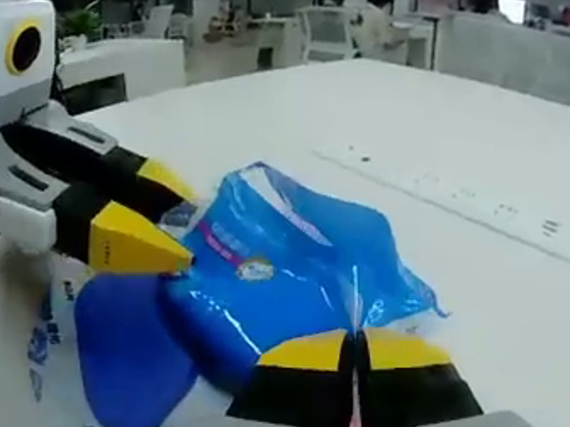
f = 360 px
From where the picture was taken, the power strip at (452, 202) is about 291 millimetres away.
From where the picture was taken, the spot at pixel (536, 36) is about 740 millimetres away.
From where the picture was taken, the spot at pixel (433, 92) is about 626 millimetres away.
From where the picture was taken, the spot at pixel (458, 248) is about 238 millimetres away.
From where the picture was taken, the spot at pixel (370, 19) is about 2356 millimetres away.
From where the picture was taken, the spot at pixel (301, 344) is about 98 millimetres away.
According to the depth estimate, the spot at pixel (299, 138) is 429 millimetres from the camera.
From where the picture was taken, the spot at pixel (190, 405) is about 139 millimetres away.
